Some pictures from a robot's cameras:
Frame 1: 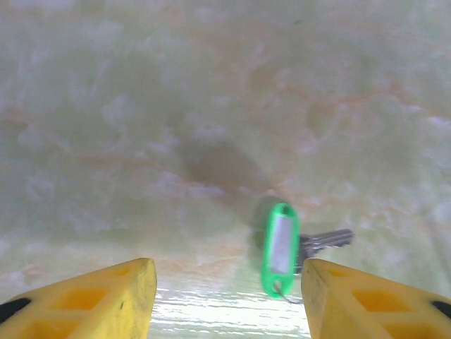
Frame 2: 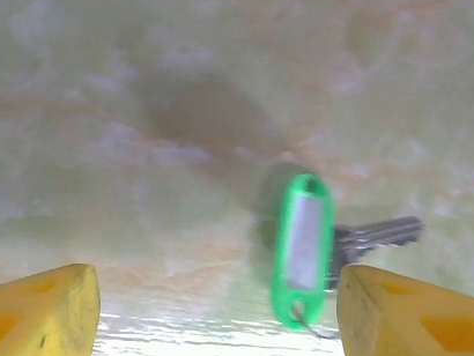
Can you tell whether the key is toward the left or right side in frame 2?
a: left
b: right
b
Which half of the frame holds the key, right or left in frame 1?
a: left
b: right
b
